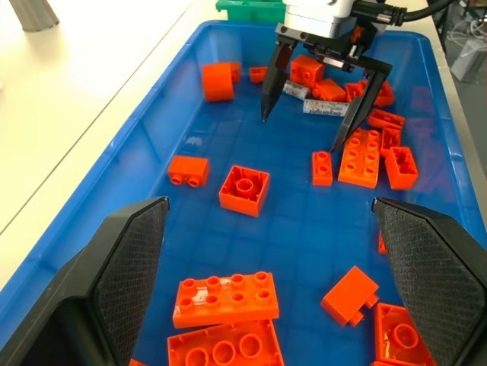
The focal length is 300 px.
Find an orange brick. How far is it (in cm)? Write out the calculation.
Position in the image: (236, 299)
Opposite edges: (176, 304), (276, 294)
Size in the image = √((276 - 176)² + (304 - 294)²) = 100 px
Physical size ≈ 5.8 cm
Distance from the camera = focal length × physical size / size in the image = 300 × 5.8 / 100 = 17.4 cm
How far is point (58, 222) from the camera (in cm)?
16.6
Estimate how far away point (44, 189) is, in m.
0.26
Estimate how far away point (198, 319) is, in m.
0.17
